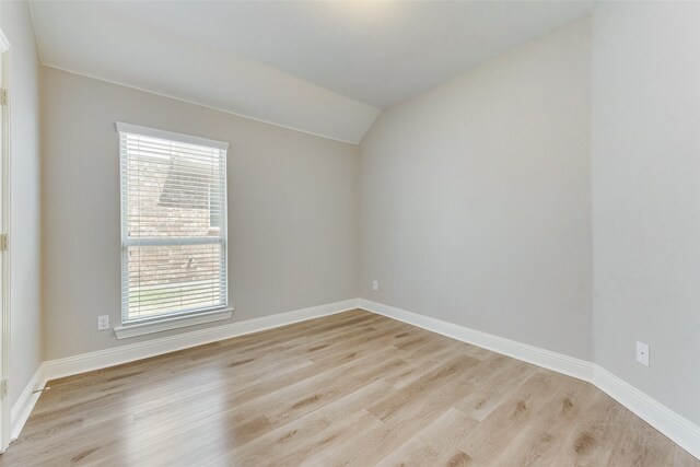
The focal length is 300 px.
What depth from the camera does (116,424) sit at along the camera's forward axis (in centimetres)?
173

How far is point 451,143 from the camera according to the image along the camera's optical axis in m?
3.13

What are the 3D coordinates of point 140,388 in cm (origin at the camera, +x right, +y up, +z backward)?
(-150, -112, -212)

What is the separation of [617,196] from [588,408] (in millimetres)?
1399

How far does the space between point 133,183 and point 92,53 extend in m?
1.00

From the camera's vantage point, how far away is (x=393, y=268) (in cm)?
381

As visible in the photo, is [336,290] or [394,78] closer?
[394,78]

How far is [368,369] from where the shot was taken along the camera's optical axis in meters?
2.42

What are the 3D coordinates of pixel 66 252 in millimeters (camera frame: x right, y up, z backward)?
(-2212, -145, -2301)

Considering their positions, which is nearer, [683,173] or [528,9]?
[683,173]

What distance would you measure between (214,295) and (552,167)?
10.9ft

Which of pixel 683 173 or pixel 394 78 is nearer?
pixel 683 173

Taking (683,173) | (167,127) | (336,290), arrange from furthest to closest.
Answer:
1. (336,290)
2. (167,127)
3. (683,173)

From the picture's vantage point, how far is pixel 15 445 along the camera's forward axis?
61.0 inches

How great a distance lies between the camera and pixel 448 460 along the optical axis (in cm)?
145

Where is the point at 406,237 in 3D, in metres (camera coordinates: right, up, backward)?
(0.69, -0.05, -3.63)

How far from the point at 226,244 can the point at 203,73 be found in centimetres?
162

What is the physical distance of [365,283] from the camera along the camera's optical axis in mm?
4219

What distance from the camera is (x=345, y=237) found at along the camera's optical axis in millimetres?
4164

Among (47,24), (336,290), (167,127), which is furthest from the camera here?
(336,290)

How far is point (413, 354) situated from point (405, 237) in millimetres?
1424

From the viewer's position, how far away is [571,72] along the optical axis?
2287 mm

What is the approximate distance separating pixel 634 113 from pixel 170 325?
12.9 ft
